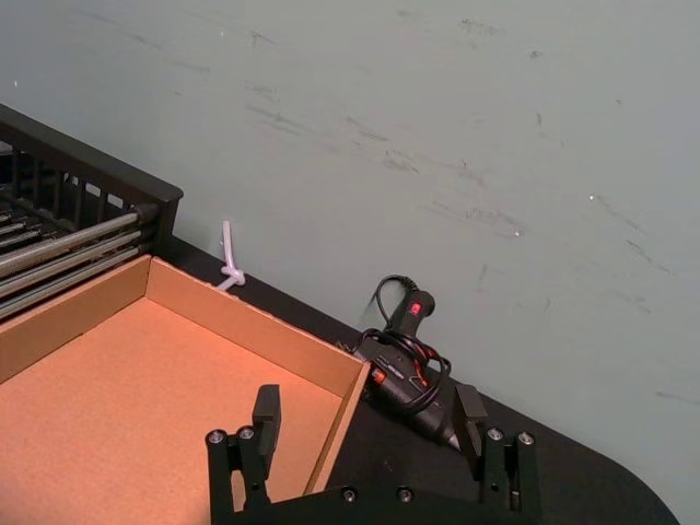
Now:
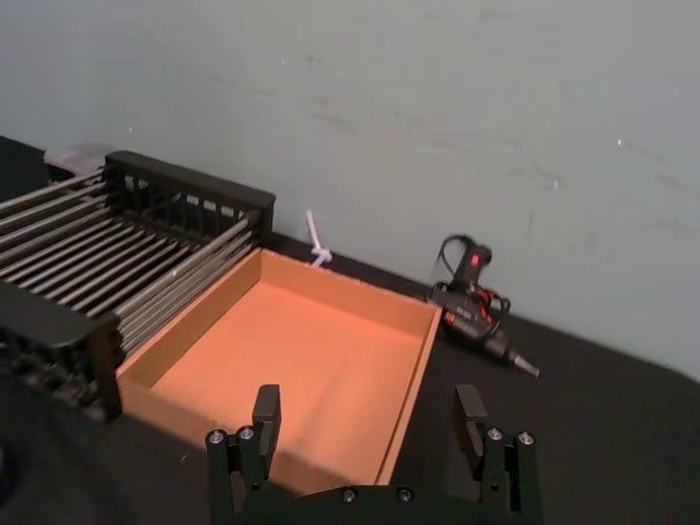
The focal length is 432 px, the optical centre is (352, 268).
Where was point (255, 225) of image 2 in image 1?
[147, 224]
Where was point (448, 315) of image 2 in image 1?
[377, 372]
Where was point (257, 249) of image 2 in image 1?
[145, 256]
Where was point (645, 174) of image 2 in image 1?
[612, 239]
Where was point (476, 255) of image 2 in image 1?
[417, 303]
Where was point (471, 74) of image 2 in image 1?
[442, 93]
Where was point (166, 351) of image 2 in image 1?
out of view
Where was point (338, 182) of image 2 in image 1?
[267, 192]
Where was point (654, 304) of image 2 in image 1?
[600, 384]
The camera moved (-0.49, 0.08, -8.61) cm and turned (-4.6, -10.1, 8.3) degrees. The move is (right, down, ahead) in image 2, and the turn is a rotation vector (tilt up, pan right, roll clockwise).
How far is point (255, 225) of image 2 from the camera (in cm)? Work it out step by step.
In image 1: (147, 224)
Lens distortion: small
With the camera's turn undone = (147, 224) rotated by (4.6, 10.1, -8.3) degrees = (226, 216)
Shift in x = 226 − 255 = -29 px
Pixels from centre = 226 − 352 = -126 px
Depth = (focal length × move right − pixels from centre × move ahead) / shift = (432 × (-0.49) − (-126) × (-8.61)) / (-29) = (-211.68 − 1084.86) / (-29) = -1296.54 / (-29) = 44.7 cm
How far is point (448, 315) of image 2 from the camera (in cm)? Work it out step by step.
In image 1: (377, 372)
Lens distortion: small
With the camera's turn undone = (377, 372) rotated by (4.6, 10.1, -8.3) degrees = (466, 328)
Shift in x = 466 − 448 = 18 px
Pixels from centre = 466 − 352 = 114 px
Depth = (focal length × move right − pixels from centre × move ahead) / shift = (432 × (-0.49) − 114 × (-8.61)) / 18 = (-211.68 − (-981.54)) / 18 = 769.86 / 18 = 42.8 cm
